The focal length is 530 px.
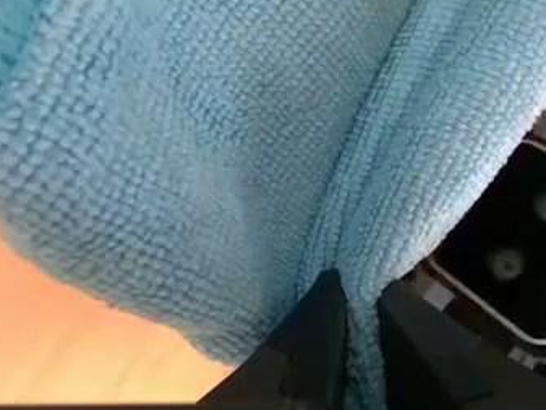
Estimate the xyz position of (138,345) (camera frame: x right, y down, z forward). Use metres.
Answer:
(-0.034, 0.036, 0.136)

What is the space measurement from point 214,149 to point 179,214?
0.050ft

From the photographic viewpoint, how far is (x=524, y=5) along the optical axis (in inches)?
4.17

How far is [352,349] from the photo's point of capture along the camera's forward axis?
97 millimetres

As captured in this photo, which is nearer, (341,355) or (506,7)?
(341,355)

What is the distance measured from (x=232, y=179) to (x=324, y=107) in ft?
0.085

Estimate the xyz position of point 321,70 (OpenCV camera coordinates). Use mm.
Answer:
(11, -29, 112)

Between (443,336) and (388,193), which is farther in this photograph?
(388,193)

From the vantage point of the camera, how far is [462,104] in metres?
0.105

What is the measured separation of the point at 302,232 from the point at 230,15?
0.047m

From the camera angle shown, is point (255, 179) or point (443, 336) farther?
point (255, 179)

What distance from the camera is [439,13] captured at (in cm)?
11.4

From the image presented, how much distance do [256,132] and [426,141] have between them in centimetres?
3.5

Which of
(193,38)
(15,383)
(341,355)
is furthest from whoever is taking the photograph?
(15,383)

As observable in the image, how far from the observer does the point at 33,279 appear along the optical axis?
11.5 cm

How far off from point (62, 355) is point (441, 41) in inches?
4.45

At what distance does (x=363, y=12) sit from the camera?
113mm

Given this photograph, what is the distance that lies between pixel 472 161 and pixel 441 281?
52 millimetres

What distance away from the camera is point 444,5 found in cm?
11.4

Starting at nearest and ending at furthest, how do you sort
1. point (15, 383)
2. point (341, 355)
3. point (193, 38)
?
point (341, 355) < point (193, 38) < point (15, 383)

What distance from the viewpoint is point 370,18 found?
4.49 inches

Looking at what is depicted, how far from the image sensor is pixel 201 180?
0.106 meters

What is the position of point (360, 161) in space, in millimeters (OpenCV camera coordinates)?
(19, -9, 111)
